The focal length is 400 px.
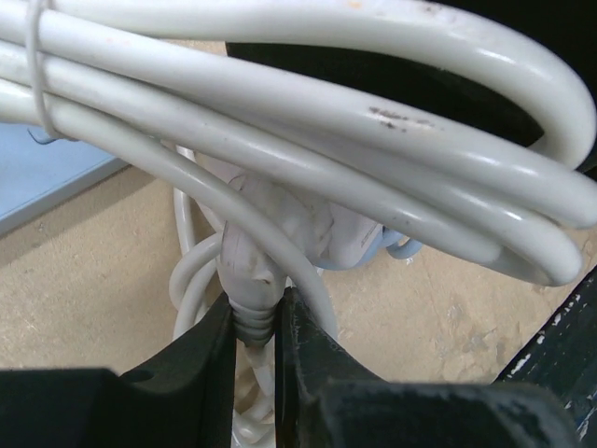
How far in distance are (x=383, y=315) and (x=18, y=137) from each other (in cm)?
19.1

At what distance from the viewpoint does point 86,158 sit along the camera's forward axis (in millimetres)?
153

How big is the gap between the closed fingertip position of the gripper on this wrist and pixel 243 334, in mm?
29

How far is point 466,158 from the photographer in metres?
0.062

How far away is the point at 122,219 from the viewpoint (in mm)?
179

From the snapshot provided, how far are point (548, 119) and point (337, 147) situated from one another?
3.3 centimetres

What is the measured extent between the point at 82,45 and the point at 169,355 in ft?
0.205

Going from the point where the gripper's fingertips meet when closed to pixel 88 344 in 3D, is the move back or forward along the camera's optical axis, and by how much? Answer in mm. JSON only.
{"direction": "forward", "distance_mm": 20}

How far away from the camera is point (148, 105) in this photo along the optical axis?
7.0 centimetres

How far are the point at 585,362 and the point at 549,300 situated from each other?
0.165ft

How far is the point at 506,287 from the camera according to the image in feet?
0.861

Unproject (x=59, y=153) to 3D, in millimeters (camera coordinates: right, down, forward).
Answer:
(-91, -27, 149)

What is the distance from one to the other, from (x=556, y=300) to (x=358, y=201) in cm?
26.9

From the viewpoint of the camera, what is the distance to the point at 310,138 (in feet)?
0.234

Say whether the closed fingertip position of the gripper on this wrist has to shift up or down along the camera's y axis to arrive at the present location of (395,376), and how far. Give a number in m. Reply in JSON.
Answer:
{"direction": "down", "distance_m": 0.060}

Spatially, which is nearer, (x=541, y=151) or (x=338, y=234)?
(x=541, y=151)

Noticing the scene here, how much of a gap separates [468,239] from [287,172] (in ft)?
0.117

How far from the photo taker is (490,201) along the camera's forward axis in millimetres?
69

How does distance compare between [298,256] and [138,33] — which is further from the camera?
[298,256]

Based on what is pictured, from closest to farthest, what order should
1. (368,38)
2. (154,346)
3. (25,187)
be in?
1. (368,38)
2. (25,187)
3. (154,346)

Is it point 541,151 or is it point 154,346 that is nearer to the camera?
point 541,151

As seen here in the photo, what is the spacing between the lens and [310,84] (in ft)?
0.209

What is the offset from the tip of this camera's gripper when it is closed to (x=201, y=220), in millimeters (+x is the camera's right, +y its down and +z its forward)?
(-34, -27, 46)

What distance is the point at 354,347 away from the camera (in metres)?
0.216

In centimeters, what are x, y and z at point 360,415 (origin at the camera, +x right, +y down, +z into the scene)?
(0.5, 1.5, 3.2)

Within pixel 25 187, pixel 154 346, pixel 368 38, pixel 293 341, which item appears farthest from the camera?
pixel 154 346

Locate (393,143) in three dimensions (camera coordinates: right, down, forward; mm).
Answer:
(15, -12, 62)
